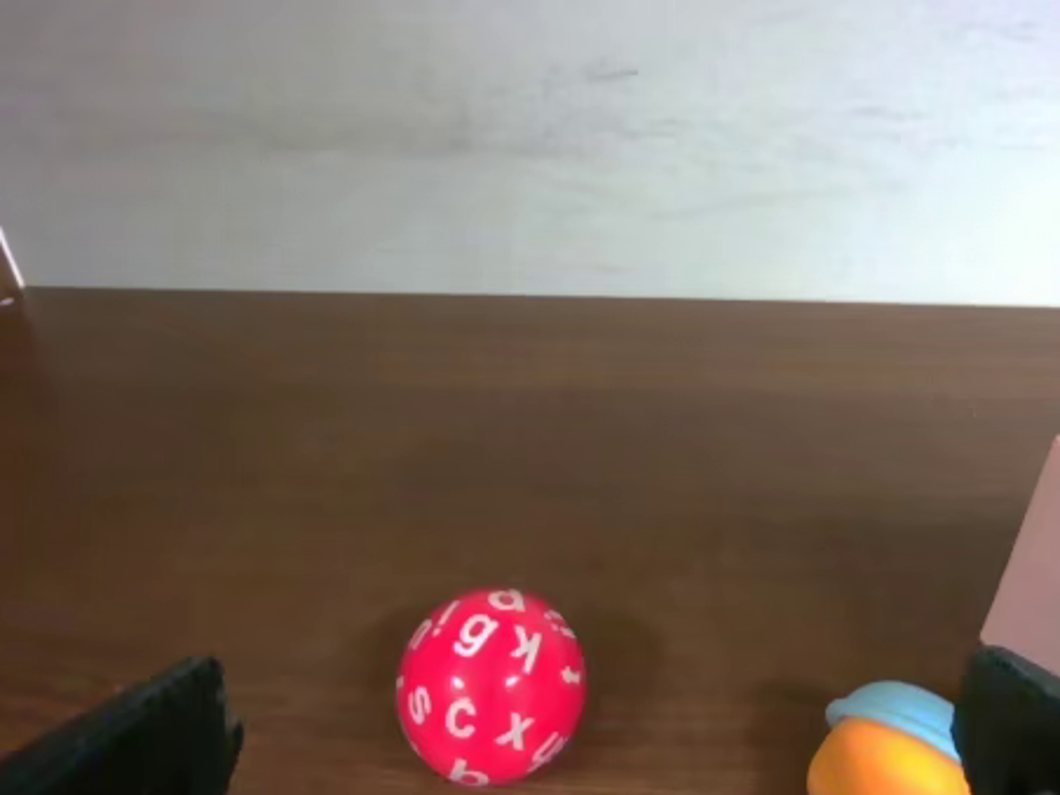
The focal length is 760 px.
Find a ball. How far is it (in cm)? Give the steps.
Position in the image: (493, 664)
Edges: (491, 589), (491, 784)
Size in the image = 784 - 589 = 195 px
Real size ~ 6.1 cm
Depth = focal length * real size / size in the image = 760 * 6.1 / 195 = 23.8 cm
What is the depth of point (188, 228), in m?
0.625
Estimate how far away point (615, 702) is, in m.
0.292
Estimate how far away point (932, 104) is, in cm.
53.7
